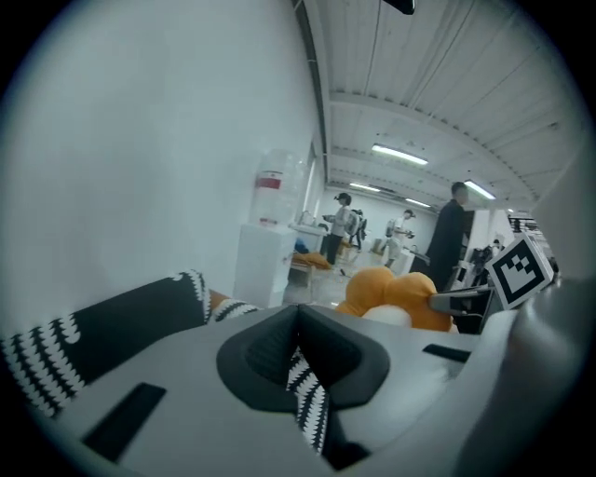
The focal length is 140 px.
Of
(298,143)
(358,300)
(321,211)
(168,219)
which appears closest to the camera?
(358,300)

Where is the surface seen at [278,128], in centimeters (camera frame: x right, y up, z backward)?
(-12.9, 85.6, -95.5)

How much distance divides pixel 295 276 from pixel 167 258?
6.638 ft

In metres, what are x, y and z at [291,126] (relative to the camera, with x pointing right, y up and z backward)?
(-0.040, 1.050, -1.149)

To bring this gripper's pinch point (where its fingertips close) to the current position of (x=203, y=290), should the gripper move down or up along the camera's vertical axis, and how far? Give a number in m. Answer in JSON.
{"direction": "down", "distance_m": 0.178}

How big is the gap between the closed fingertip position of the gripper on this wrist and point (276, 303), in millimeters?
1039

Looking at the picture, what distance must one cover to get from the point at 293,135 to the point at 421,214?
6669mm

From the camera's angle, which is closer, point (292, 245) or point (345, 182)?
point (292, 245)

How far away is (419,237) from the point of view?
5032 mm

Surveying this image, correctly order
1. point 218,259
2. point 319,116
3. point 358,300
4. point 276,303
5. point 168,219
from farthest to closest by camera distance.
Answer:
point 319,116 → point 276,303 → point 218,259 → point 168,219 → point 358,300

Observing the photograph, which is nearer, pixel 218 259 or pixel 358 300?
pixel 358 300

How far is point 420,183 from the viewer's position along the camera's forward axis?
12.232 feet

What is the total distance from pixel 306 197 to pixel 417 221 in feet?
17.320

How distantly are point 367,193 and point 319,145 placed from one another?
3757mm

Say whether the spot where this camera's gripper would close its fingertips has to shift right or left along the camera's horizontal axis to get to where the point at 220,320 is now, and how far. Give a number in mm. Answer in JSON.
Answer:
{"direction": "left", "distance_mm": 320}

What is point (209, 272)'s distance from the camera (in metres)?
0.650

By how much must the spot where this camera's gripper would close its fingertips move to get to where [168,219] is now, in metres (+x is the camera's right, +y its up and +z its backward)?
(-0.447, 0.111, -0.279)

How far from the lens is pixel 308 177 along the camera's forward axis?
3451mm

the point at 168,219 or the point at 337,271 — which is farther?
the point at 337,271

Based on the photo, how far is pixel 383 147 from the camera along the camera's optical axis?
222.0cm

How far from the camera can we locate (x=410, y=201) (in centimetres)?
502.9

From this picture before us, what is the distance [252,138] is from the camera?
0.713 metres

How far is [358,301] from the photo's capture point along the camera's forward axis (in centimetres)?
29.7

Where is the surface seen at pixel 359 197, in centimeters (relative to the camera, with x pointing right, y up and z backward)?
(287.2, 173.6, -583.5)

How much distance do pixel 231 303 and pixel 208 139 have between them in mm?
687

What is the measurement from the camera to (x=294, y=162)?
84.8 cm

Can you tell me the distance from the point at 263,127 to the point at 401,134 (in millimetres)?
2888
